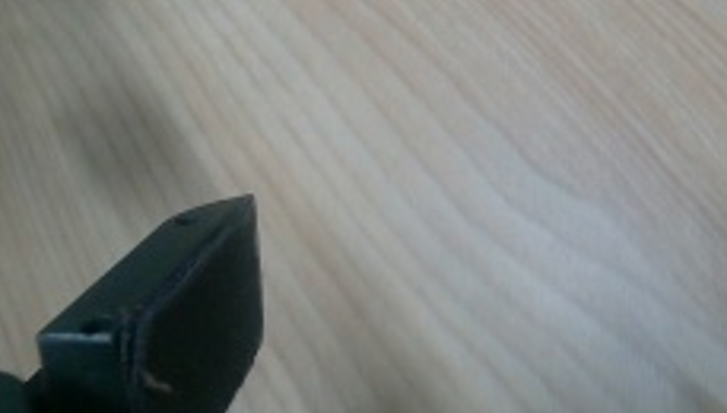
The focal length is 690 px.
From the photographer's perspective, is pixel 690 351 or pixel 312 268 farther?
pixel 312 268

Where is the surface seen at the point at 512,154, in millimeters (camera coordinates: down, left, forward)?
(-11, -33, 146)

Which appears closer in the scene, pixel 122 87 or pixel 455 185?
pixel 455 185

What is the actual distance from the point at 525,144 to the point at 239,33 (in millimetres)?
82

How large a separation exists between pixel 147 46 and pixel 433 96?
0.078 meters

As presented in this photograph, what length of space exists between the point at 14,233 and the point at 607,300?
0.125 metres

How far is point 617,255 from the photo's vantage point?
0.421 feet

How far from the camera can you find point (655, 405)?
0.365ft

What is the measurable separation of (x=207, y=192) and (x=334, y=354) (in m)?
0.050

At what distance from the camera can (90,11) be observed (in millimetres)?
200

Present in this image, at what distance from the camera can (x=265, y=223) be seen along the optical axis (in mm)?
148

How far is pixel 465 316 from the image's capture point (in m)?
0.127

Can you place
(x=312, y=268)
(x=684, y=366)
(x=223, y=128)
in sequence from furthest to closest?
1. (x=223, y=128)
2. (x=312, y=268)
3. (x=684, y=366)

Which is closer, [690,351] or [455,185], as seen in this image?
[690,351]

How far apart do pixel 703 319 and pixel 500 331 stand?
3.7cm

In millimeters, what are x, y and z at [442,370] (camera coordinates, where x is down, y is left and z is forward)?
(29, -15, 122)

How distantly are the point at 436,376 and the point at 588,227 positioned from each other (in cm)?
4.3

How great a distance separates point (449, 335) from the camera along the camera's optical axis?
12.6cm

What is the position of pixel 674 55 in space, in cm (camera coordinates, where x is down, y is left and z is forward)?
(-3.5, -7.3, 15.4)

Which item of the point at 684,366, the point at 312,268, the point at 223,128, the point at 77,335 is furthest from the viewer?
the point at 223,128

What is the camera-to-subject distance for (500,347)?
0.123m

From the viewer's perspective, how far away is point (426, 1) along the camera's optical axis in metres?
0.179

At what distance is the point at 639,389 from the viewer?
0.113 m
